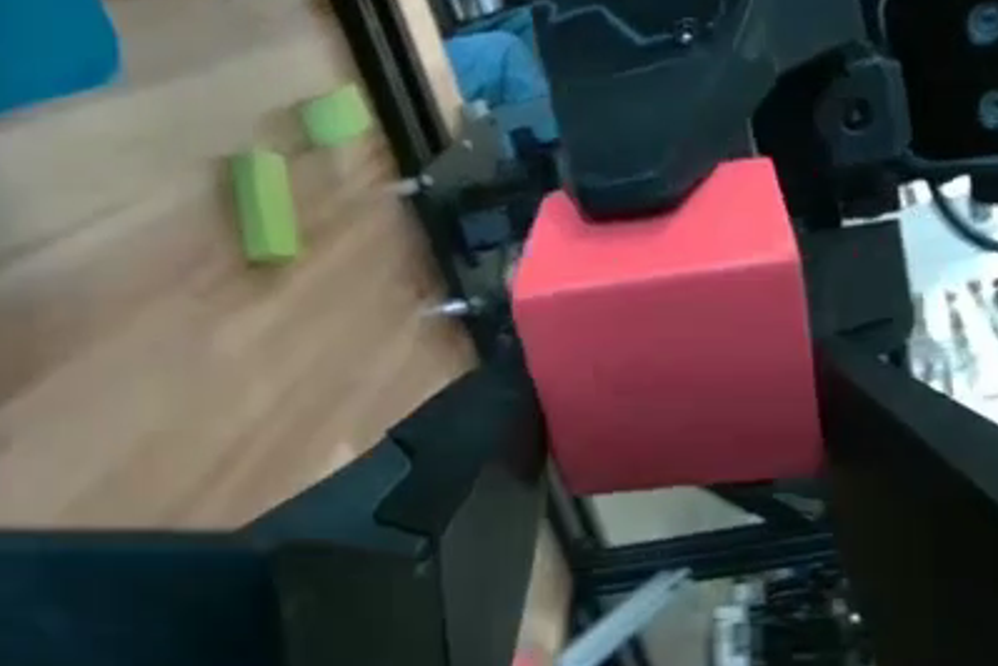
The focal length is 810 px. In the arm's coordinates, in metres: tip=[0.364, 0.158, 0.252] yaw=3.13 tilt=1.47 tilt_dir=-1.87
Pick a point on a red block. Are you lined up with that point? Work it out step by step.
Red block: pixel (659, 301)
Spot straight below the gripper: left of the picture
Offset right in the picture ~ -0.022 m (as if seen from straight overhead; perspective puts the point's pixel right of the landing spot)
Offset up in the picture ~ -0.007 m
Picture right, in the arm's axes = (cos(yaw), sin(yaw)) = (cos(3.13), sin(3.13)) = (-1.000, 0.012)
Picture up, in the arm's axes = (-sin(yaw), cos(yaw)) = (-0.012, -1.000)
Move = offset right * picture right + offset up * picture up = -0.022 * (-1.000, 0.012) + (-0.007) * (-0.012, -1.000) = (0.022, 0.007) m
Target = tip + move = (0.364, 0.158) + (0.022, 0.007) = (0.386, 0.165) m
Distance to move = sqrt(0.022**2 + 0.007**2) = 0.023 m
Lined up (within 0.02 m)? 0.023 >= 0.02, so no
